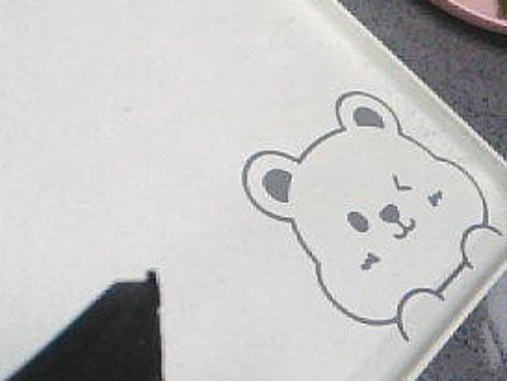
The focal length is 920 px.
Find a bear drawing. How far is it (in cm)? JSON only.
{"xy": [381, 212], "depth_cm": 40.8}
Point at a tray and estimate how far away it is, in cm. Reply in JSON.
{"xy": [77, 91], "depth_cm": 37.6}
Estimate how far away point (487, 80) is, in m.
0.516
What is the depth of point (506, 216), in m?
0.444
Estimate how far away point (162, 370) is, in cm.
11.8
